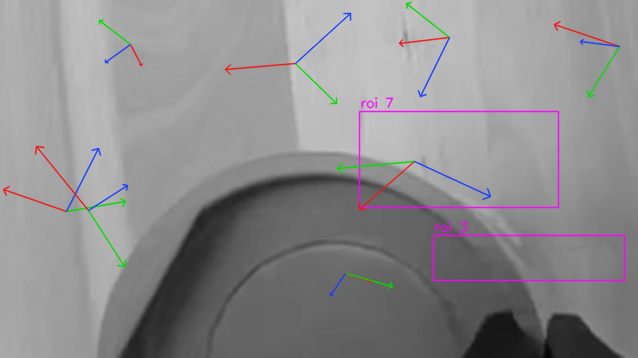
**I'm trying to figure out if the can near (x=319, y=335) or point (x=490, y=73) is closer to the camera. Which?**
The can near (x=319, y=335).

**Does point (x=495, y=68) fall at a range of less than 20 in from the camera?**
Yes.

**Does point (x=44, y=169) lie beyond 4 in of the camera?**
Yes.

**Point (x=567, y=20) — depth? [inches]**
6.7 in.

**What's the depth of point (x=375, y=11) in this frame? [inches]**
7.3 in.

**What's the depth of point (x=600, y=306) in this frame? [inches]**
6.5 in.

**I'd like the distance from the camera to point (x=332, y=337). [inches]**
4.5 in.

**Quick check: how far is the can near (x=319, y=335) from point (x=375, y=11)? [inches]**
3.8 in.

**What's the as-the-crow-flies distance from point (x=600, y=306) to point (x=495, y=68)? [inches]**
2.3 in.

